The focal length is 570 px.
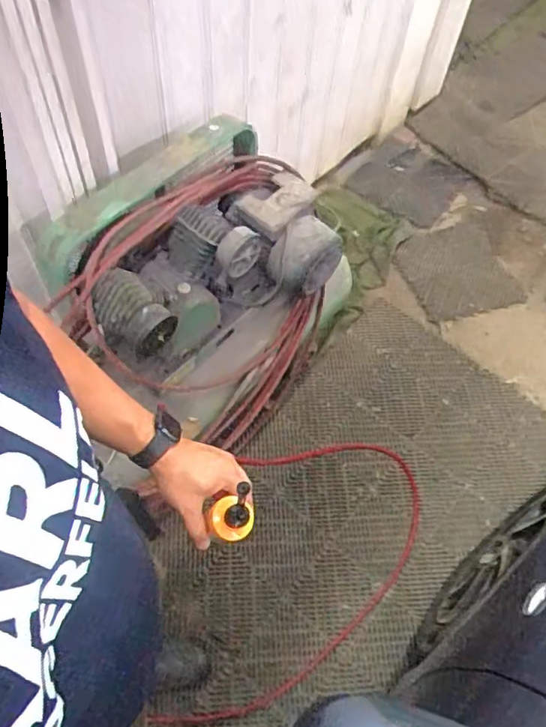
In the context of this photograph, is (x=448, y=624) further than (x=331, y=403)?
No

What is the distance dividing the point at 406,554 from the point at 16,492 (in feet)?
4.765

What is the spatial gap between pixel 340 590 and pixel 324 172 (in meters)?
1.653

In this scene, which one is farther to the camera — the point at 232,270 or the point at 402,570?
the point at 402,570

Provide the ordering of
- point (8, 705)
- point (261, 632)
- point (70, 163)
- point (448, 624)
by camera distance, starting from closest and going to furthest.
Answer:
point (8, 705) → point (70, 163) → point (448, 624) → point (261, 632)

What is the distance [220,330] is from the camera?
140.1 centimetres

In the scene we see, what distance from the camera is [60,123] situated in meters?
1.056

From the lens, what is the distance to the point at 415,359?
76.55 inches

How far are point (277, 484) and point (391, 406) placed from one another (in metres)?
0.457

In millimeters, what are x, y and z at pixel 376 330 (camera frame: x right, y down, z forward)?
(366, -118, 2003)

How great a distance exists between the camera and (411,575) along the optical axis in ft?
5.175

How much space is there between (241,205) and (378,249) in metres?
1.008

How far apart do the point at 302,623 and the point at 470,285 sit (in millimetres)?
1337

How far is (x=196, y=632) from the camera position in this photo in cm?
147.4

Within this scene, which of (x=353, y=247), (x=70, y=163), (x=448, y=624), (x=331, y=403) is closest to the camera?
(x=70, y=163)

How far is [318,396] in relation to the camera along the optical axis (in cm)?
184.6

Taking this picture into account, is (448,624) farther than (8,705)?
Yes

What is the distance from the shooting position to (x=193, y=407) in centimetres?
132.2

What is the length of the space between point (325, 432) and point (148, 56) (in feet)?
3.784

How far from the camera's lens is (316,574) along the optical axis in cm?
157.6

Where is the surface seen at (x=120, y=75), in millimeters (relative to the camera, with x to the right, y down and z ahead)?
(-344, -650, 1274)

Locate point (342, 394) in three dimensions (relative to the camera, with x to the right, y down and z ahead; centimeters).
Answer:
(22.8, 10.2, 185.3)

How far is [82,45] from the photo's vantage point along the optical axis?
1.068 meters
